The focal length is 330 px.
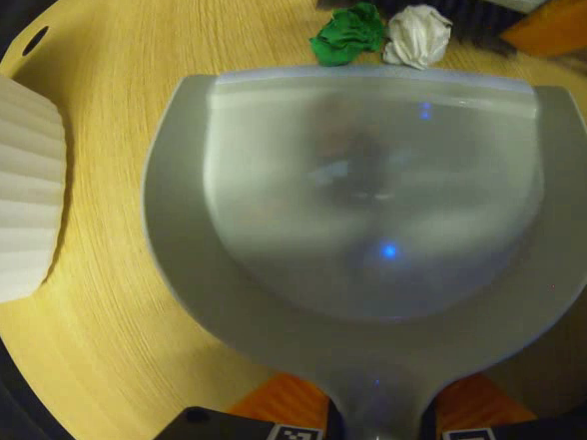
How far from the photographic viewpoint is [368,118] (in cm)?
14.0

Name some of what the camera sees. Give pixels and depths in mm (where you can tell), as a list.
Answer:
- dustpan [374, 193]: 140 mm
- table [140, 332]

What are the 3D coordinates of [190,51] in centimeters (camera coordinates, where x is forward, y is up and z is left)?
(16.4, 11.4, 7.1)

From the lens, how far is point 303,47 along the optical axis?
15.3 cm

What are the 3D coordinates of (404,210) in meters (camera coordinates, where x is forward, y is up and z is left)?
(0.137, 0.005, -0.050)

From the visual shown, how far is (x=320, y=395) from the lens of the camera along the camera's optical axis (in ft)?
0.30

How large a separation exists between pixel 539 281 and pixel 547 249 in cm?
1.8

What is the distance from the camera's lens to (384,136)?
0.456 ft

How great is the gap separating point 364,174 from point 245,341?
9.6 cm

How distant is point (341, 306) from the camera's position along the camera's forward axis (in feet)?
0.45

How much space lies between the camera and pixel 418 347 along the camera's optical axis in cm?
10.6

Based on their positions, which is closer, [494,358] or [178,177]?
[494,358]

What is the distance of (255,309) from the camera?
0.418 ft

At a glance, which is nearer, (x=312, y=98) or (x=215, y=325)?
(x=215, y=325)

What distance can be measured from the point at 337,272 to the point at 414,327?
4.4 cm

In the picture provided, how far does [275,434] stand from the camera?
2.67 inches

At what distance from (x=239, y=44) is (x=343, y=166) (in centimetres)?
10.6

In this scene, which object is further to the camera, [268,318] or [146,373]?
[146,373]
